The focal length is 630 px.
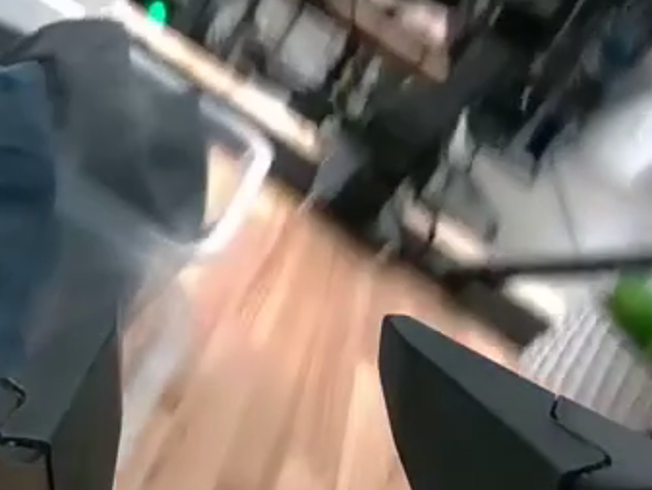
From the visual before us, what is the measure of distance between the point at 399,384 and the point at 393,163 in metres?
0.639

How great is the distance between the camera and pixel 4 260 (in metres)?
0.221

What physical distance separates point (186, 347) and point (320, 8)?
1439 mm

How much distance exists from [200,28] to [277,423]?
5.514 feet

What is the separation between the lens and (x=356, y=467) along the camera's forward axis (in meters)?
0.498

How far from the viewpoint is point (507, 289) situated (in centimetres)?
82.0

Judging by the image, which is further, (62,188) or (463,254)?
(463,254)

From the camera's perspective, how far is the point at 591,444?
0.227 feet

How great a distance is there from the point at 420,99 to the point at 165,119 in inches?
17.66

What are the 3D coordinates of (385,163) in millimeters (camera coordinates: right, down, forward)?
(65, -93, 735)

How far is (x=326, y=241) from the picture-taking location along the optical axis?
0.712m

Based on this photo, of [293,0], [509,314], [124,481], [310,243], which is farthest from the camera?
[293,0]

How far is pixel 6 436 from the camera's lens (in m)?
0.062

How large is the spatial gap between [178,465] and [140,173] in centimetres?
20.8

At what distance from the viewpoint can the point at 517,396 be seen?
0.260 ft

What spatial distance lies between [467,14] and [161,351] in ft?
1.035

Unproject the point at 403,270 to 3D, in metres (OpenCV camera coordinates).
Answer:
(0.089, 0.030, 0.774)

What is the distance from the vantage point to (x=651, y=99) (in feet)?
13.898

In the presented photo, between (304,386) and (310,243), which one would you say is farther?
(310,243)

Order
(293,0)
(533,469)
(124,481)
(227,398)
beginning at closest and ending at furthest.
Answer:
1. (533,469)
2. (124,481)
3. (227,398)
4. (293,0)

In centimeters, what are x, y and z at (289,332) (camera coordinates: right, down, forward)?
(-3.5, 7.8, 56.3)

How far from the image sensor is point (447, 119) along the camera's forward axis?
0.691 m

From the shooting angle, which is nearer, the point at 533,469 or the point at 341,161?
the point at 533,469
